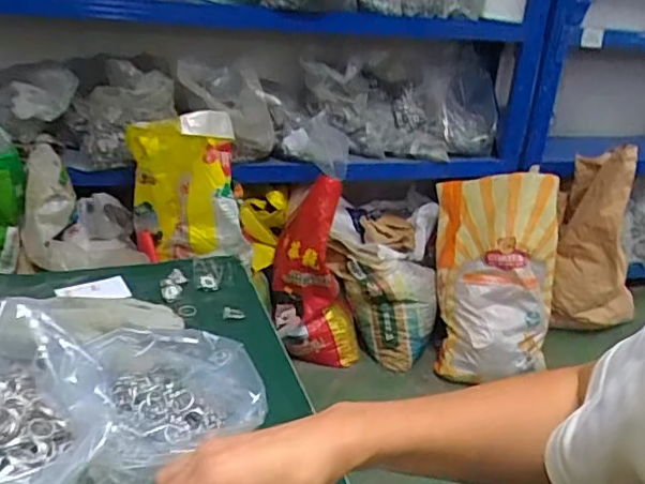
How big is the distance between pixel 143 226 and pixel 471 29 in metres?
1.194

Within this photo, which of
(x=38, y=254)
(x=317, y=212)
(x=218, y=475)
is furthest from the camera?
(x=317, y=212)

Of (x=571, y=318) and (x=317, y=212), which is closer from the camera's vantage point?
(x=317, y=212)

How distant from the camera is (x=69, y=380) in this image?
0.413m

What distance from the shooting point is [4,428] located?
1.215ft

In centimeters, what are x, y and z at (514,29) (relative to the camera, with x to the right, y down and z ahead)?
(63.0, -69.6, 197.2)

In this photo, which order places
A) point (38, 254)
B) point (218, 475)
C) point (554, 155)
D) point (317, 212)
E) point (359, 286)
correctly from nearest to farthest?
point (218, 475) → point (38, 254) → point (317, 212) → point (359, 286) → point (554, 155)

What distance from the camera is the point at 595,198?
1957 millimetres

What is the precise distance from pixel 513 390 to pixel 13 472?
0.326 meters

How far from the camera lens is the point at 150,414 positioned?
1.514 ft

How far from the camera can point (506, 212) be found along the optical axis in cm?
183.0

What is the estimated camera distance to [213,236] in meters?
1.660

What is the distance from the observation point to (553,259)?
6.018ft

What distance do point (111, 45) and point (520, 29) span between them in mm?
1289

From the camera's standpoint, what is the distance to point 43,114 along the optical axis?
1.722 metres

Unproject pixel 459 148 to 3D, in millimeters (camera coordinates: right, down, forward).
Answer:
(471, -323, 2077)

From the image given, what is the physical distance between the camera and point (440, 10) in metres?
1.866

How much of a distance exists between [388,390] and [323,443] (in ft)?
5.378

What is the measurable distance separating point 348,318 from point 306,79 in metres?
0.768

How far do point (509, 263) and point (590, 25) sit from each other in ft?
2.796

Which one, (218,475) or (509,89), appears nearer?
(218,475)

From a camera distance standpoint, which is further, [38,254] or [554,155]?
[554,155]

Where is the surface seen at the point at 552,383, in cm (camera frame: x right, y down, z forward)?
(16.0, 9.9, 42.0)
